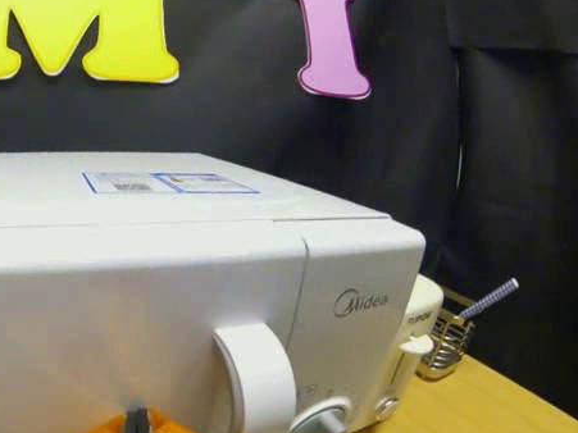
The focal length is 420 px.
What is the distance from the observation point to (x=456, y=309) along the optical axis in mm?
471

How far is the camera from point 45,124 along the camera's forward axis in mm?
457

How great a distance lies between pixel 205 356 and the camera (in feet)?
0.400

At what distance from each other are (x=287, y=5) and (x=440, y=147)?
17.82 inches

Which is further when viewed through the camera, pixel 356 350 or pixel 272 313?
pixel 356 350

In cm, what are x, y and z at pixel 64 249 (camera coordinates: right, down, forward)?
(-5.6, 0.9, 9.2)

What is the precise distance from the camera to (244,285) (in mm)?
122

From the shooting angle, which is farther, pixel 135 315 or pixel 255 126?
pixel 255 126

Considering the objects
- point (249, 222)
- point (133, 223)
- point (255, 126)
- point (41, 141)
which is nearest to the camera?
point (133, 223)

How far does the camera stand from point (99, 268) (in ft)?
0.312

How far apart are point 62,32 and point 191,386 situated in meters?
0.553

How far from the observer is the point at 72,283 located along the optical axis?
9.2 cm

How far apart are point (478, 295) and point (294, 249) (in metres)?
0.899

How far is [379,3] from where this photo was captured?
769 millimetres

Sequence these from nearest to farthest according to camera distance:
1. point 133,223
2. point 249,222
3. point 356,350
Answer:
point 133,223 → point 249,222 → point 356,350

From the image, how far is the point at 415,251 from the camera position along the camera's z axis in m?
0.168

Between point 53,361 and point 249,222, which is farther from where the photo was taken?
point 249,222

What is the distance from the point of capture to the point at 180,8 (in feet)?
1.816

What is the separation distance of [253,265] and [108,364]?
55 mm

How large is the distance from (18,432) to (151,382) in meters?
0.049

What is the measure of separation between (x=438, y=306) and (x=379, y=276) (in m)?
0.193

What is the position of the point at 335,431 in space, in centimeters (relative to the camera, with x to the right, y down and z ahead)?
(2.8, 10.5, 16.1)

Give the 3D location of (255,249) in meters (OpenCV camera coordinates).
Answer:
(-0.010, 0.011, 0.123)
